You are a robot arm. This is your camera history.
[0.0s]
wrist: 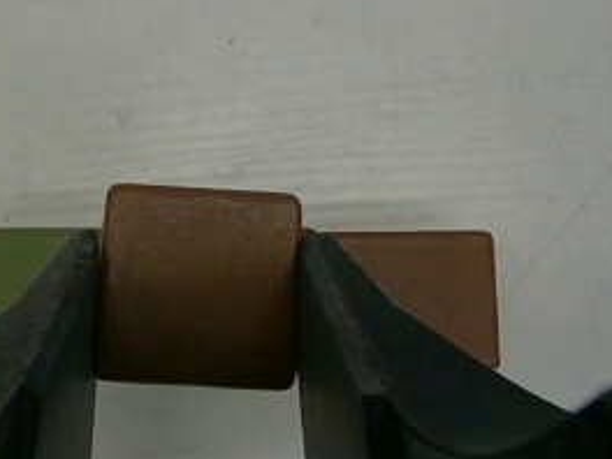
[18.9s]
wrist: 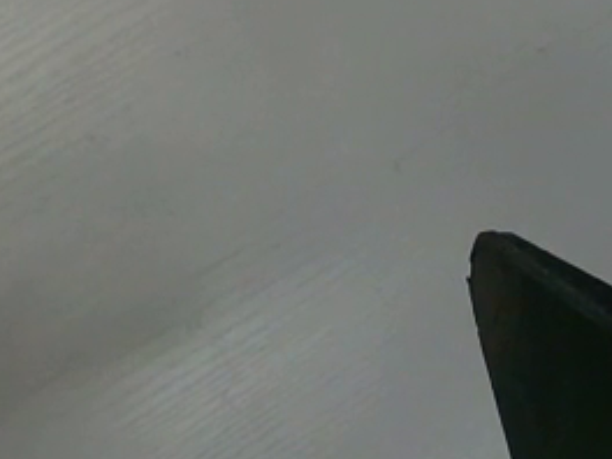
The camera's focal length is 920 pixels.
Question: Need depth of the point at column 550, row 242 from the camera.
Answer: 30.7 centimetres

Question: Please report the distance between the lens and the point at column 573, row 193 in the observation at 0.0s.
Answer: 23.2 centimetres

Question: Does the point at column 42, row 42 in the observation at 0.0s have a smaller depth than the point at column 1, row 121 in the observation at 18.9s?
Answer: yep

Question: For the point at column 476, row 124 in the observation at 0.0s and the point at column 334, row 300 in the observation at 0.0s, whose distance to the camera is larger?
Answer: the point at column 476, row 124 in the observation at 0.0s

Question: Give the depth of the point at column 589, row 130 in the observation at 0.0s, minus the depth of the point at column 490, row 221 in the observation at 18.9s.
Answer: -6.7 centimetres

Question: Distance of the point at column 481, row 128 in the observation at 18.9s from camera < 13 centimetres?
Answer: nope

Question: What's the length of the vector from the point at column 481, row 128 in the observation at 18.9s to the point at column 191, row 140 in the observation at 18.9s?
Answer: 9.5 centimetres

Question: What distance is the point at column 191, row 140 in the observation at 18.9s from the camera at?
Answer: 27.2 centimetres

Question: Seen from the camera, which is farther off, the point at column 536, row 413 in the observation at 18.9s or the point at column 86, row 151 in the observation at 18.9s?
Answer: the point at column 86, row 151 in the observation at 18.9s

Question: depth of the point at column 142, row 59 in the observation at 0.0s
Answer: 22.2 centimetres

